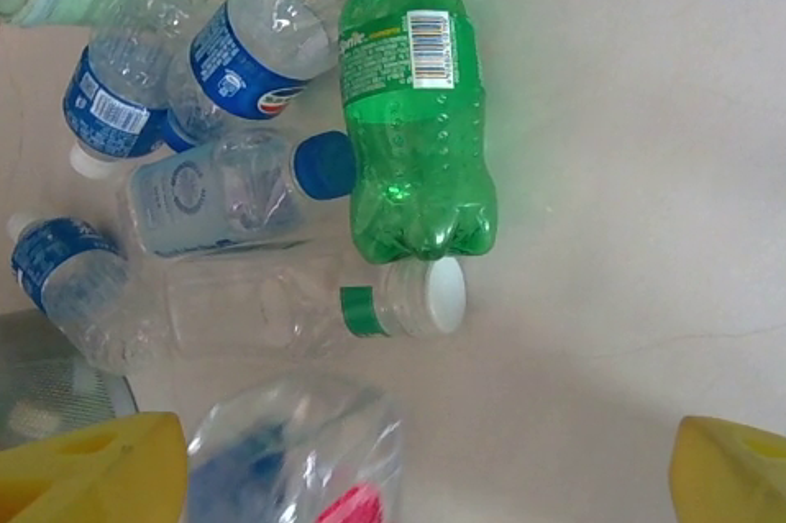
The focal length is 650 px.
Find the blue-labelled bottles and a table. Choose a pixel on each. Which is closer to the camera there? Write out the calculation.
Blue-labelled bottles: at (235, 68), depth ≈ 30.7 cm
Table: at (686, 150), depth ≈ 25.0 cm
Comparison: 25.0 < 30.7
Closer to the camera: table
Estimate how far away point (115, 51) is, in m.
0.351
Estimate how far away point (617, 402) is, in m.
0.280
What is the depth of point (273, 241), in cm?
33.0
